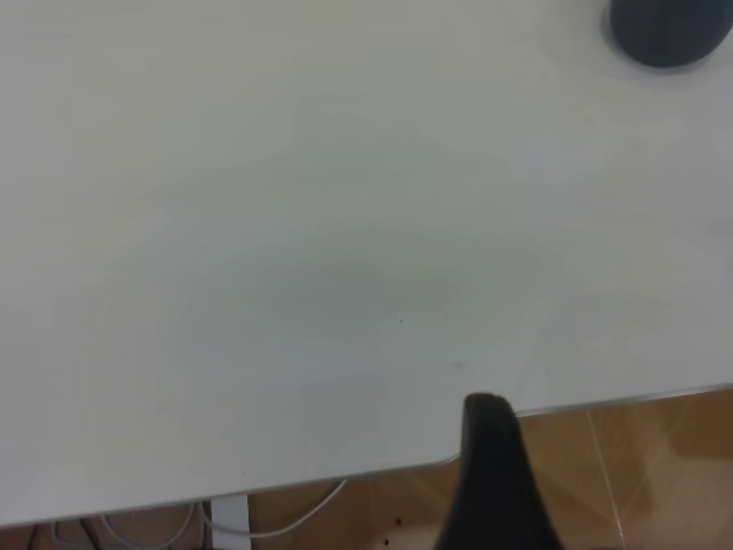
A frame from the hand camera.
Input: Give me the range from the camera to point [245, 392].
Output: 0.480 m
Input: Can you tell if point [157, 41] is more than 0.3 m away from the camera? Write 1 for yes and 0 for no.
Output: 1
Input: How far away from the viewer does point [34, 382] sit?
Output: 0.482 m
Input: In this image, is point [479, 268] over 0.22 m away from the camera? Write 1 for yes and 0 for no.
Output: 1
Input: Looking at this photo, would you say point [251, 83] is nearer to the camera than point [31, 328]? Write 1 for yes and 0 for no.
Output: 0
Input: What is the depth value of point [197, 533]?
Output: 1.449 m
